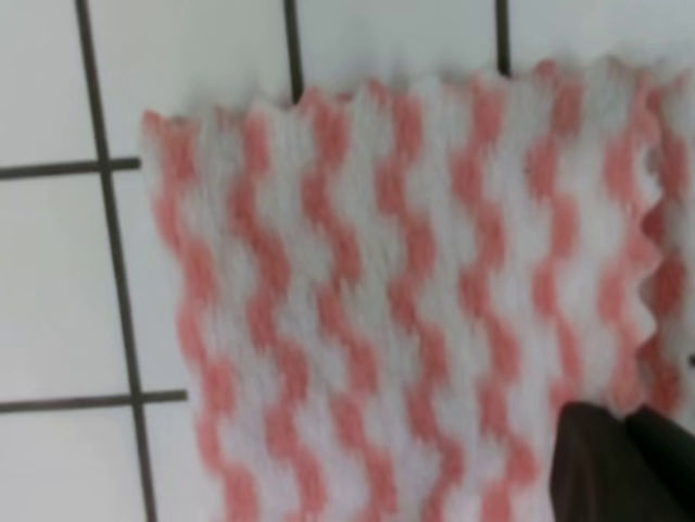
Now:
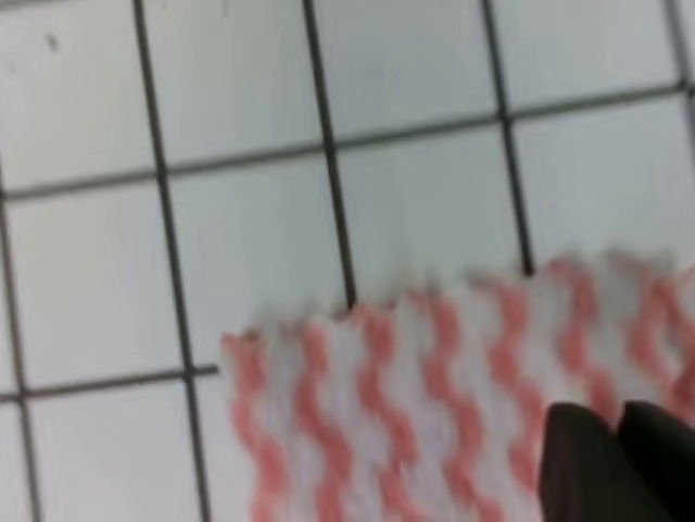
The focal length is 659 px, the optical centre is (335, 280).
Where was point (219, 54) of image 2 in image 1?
out of view
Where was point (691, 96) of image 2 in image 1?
out of view
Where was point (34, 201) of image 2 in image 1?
out of view
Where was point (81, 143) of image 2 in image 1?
out of view
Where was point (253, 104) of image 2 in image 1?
out of view
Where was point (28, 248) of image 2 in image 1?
out of view
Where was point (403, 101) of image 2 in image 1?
out of view
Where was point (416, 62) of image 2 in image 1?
out of view
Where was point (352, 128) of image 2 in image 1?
out of view
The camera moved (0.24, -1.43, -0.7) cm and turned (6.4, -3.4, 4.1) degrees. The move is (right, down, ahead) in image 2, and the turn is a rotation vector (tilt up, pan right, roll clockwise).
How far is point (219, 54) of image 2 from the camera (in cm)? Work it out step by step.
Match in image 1: out of view, so can't triangulate
Depth ≈ 14.9 cm
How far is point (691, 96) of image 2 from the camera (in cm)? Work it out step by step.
Match in image 1: out of view, so can't triangulate
Depth ≈ 14.2 cm
